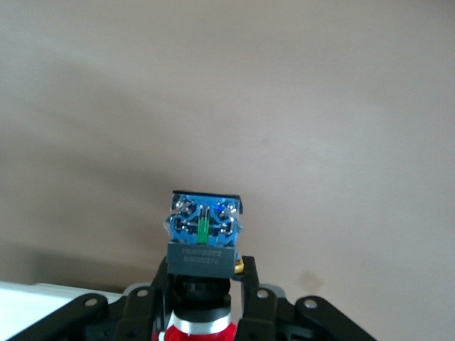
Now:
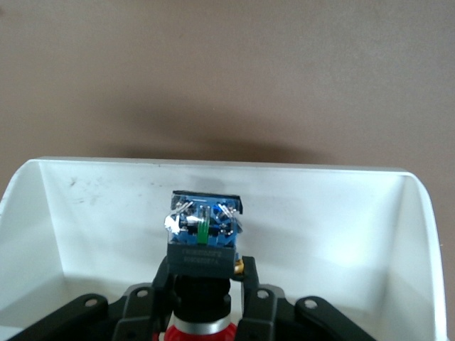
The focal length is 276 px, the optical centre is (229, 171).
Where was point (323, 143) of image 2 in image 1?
hidden
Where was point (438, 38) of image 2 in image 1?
[274, 204]
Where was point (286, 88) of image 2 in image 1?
hidden
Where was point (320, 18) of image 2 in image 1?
[197, 179]
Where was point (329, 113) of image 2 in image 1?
hidden
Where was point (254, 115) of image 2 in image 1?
[146, 240]
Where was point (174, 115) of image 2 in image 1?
[82, 231]
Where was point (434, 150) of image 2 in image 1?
[277, 283]
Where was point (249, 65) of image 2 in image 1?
[146, 202]
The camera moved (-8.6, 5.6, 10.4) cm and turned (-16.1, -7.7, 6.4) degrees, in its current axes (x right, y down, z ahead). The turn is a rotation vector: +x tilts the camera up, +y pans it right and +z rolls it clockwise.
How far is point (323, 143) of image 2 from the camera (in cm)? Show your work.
In image 1: hidden, so can't triangulate
Estimated depth ≈ 30.2 cm
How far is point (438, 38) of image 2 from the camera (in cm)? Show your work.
In image 1: (274, 204)
Lens distortion: small
Corrected for the turn = (274, 204) rotated by (16.1, 7.7, -6.4) degrees = (313, 118)
Shift in x = 313 − 438 = -125 px
Pixels from centre = 313 − 229 = 84 px
Depth = (focal length × move right − pixels from centre × move ahead) / shift = (276 × (-8.6) − 84 × 10.4) / (-125) = (-2373.6 − 873.6) / (-125) = -3247.2 / (-125) = 26.0 cm
